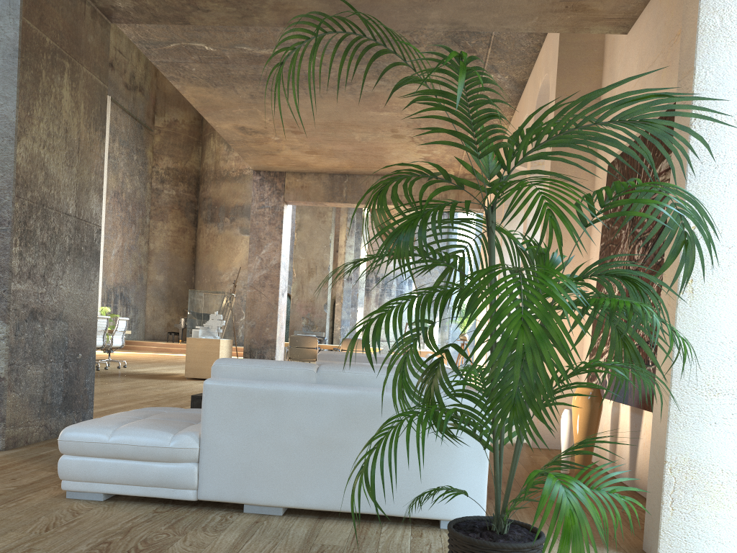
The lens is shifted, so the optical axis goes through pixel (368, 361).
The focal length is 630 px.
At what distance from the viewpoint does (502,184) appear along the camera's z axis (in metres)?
1.87

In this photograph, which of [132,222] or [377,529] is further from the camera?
[132,222]

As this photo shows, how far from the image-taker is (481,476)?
2886 mm

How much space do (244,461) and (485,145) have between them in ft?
6.01

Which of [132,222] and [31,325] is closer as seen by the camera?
[31,325]

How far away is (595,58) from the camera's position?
5392mm

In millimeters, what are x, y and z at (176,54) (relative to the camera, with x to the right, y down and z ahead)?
(-2100, -3367, 6924)

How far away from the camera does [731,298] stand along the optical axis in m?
2.57

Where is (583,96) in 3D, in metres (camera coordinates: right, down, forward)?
(0.59, -0.73, 1.75)

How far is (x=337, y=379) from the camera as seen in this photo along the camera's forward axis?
3.04 m

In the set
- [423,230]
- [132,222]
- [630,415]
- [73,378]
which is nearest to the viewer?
[423,230]

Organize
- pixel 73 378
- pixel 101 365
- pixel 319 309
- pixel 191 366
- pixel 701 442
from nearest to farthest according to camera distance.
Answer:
pixel 701 442 < pixel 73 378 < pixel 191 366 < pixel 101 365 < pixel 319 309

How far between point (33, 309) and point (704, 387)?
4.05m

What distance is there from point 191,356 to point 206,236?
16.4 m

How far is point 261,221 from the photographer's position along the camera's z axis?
459 inches

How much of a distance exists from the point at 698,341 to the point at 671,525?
2.51 feet

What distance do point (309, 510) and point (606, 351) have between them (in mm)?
2556

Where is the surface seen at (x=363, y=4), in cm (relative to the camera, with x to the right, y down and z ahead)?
(-3, -257, 456)

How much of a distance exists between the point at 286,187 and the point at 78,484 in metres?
9.37

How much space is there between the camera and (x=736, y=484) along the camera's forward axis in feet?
8.49

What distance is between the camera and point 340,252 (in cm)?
1775

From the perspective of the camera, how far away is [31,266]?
4.23 m

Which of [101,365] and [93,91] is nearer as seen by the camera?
[93,91]
